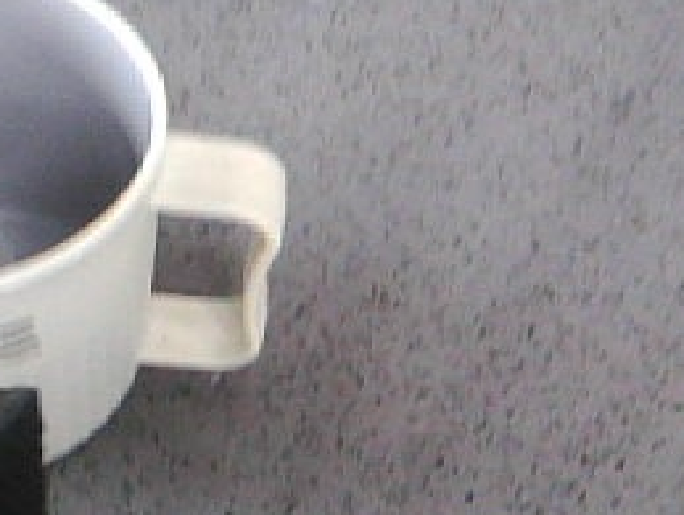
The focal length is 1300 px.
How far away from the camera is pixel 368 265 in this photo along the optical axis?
0.355 meters

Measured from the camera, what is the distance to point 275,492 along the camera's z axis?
1.048 ft

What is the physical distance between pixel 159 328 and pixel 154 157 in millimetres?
81

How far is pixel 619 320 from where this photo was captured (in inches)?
13.98

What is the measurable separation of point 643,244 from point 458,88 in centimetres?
7.3

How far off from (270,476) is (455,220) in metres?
0.092

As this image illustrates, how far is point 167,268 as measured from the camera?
0.348 meters

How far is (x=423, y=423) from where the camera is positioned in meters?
0.333

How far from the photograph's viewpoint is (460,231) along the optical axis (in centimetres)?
36.4

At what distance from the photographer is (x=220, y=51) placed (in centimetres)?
38.7

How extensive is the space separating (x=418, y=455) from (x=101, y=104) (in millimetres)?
117

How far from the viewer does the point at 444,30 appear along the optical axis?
402 mm

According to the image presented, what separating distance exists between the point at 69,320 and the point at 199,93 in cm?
13.6

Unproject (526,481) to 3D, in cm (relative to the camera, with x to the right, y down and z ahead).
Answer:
(4.6, 5.6, 32.8)

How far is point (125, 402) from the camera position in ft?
1.071

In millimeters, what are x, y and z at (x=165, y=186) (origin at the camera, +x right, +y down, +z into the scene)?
(-35, -14, 259)

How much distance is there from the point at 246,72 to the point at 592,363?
0.131 meters

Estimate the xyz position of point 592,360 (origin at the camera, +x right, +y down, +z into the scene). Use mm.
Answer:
(67, 27, 348)
